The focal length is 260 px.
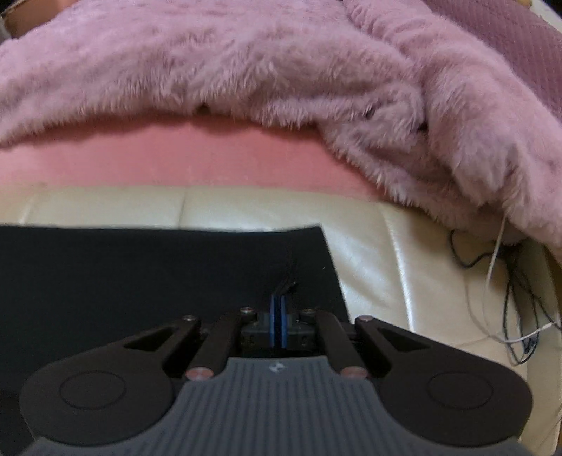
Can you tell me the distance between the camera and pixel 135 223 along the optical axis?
0.676 ft

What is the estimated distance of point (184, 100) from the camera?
23.3 cm

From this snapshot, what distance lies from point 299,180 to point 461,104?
6.55 inches

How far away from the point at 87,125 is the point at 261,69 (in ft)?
0.69

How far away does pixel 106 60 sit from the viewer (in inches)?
7.56

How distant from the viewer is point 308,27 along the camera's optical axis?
0.22 metres

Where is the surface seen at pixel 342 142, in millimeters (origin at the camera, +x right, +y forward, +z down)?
(64, 249, -96)

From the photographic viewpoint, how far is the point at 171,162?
245 millimetres

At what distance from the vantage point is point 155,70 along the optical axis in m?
0.21

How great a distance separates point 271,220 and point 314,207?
44mm

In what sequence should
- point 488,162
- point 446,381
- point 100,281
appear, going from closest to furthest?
point 446,381 < point 488,162 < point 100,281

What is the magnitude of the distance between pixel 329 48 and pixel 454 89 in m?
0.12

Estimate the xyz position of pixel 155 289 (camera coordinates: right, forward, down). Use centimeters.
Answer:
(-8.7, 17.0, 3.7)

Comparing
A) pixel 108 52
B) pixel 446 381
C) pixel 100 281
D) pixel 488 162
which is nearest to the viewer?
pixel 446 381

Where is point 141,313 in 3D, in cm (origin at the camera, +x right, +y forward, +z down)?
(-9.5, 16.0, 5.3)

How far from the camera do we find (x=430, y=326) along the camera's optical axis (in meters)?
0.20

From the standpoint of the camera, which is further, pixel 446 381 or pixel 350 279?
pixel 350 279

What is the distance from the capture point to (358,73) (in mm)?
206

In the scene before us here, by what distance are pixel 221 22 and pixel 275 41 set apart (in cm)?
11.5

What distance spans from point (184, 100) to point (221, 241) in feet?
0.52

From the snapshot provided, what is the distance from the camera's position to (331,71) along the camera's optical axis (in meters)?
0.21

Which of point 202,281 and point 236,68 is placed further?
point 236,68
